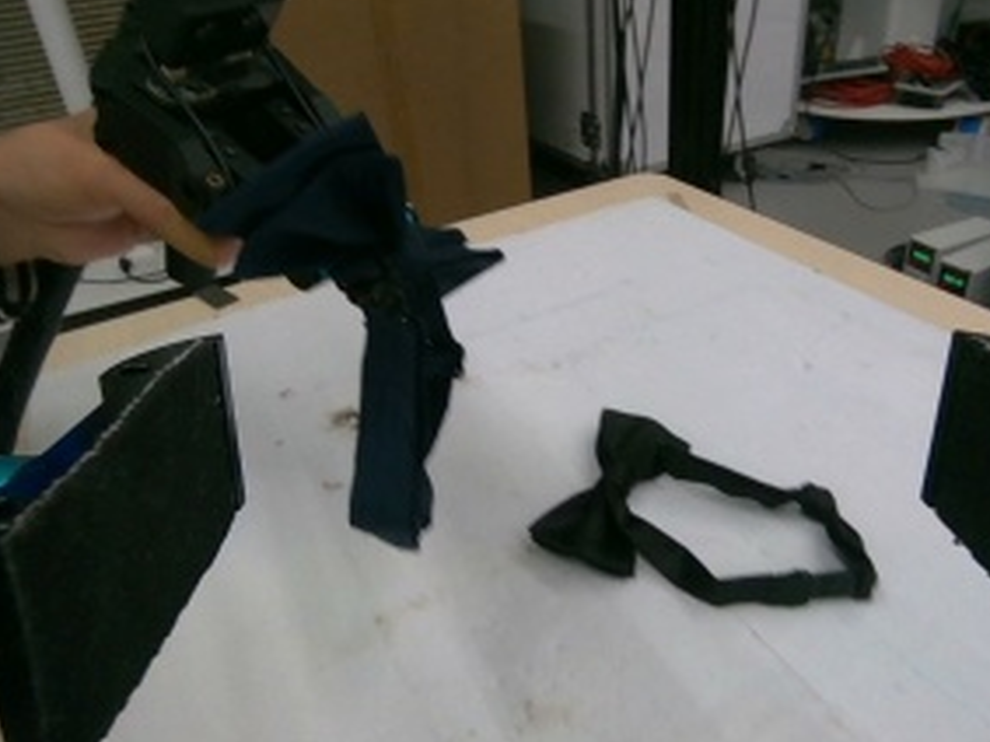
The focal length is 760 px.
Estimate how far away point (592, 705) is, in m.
0.269
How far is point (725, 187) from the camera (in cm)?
243.6
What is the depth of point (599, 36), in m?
2.094
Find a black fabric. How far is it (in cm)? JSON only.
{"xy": [589, 530], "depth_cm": 32.1}
